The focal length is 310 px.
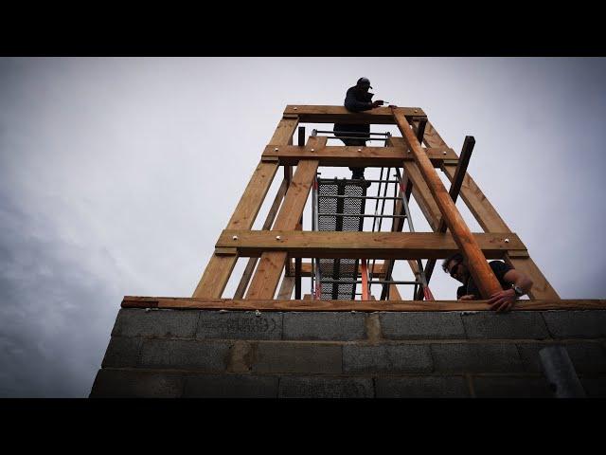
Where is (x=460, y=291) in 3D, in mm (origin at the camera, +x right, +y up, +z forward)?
(1913, -776, 3783)

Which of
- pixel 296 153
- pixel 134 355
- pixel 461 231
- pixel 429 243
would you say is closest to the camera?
pixel 134 355

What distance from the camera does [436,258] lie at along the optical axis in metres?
3.29

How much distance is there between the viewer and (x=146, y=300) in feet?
7.59

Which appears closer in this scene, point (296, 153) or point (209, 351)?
point (209, 351)

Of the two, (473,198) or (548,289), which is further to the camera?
(473,198)

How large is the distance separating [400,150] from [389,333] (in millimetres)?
3176

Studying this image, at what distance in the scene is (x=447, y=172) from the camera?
4.29 meters

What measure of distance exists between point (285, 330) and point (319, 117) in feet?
13.7

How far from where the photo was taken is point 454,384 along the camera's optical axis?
6.42ft

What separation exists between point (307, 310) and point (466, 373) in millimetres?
1104

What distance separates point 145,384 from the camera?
1.97 m

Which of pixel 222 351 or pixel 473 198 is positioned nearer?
pixel 222 351

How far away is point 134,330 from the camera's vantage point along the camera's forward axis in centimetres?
216

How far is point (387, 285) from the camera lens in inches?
243

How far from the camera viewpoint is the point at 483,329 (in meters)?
2.19

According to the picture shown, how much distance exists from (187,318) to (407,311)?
5.22 ft

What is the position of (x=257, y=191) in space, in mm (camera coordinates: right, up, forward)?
(-547, 423, 3715)

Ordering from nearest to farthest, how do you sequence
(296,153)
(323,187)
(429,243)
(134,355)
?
(134,355)
(429,243)
(296,153)
(323,187)

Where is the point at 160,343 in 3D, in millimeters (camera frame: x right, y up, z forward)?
(-968, -788, 2117)

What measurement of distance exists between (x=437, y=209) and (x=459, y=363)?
7.25 ft

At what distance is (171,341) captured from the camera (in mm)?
2127

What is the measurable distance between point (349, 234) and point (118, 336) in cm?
218
